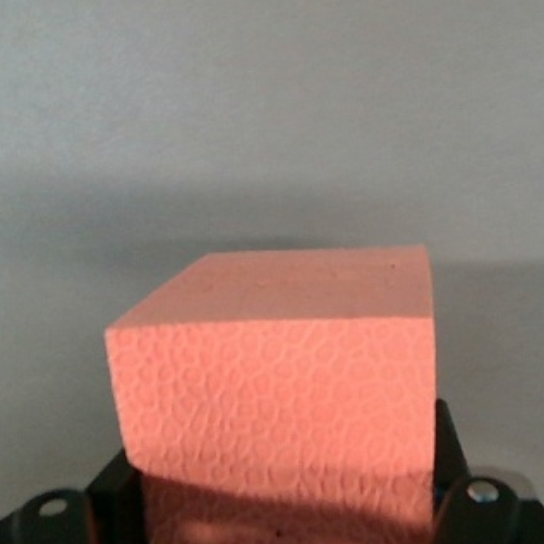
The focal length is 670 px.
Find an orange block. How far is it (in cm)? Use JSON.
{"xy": [273, 374], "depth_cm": 11.5}
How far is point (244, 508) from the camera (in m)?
0.121
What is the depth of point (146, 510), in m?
0.128
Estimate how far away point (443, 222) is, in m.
0.243
